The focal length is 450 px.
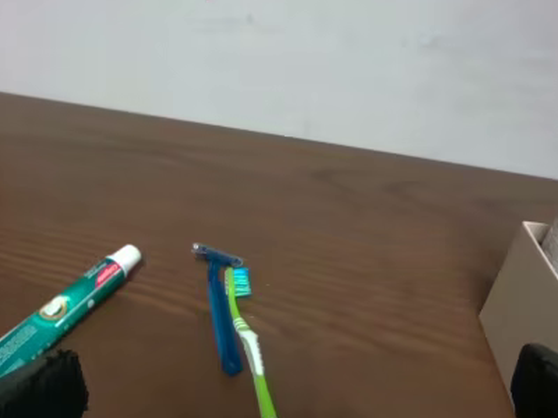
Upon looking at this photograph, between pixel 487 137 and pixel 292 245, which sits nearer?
pixel 292 245

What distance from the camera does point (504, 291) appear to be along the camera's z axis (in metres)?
0.32

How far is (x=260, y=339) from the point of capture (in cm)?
31.8

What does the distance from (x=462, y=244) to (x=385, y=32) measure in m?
0.26

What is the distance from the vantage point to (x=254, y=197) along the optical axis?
1.576 feet

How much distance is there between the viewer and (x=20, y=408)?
0.07 metres

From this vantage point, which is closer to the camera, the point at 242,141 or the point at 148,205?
the point at 148,205

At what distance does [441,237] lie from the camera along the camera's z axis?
44.7cm

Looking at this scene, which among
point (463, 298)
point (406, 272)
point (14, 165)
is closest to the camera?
point (463, 298)

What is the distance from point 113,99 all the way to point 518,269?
0.55 meters

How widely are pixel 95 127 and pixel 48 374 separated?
56.4 centimetres

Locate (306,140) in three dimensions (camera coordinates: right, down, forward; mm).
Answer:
(38, -94, 621)

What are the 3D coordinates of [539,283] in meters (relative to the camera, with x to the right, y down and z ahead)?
(0.158, 0.045, 0.270)

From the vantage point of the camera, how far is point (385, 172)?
22.09 inches

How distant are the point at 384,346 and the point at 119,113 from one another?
49.2 centimetres

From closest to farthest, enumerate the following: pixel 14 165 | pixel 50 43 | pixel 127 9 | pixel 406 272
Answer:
pixel 406 272 < pixel 14 165 < pixel 127 9 < pixel 50 43

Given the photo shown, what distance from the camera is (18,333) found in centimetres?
28.3

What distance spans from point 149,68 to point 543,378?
0.61 metres

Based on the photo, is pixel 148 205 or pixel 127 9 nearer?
pixel 148 205

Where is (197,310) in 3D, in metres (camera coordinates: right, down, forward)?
(-0.060, 0.075, 0.337)

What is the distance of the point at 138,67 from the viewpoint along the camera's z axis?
607mm

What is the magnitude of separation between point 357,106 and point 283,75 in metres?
0.10

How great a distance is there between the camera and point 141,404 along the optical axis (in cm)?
26.7
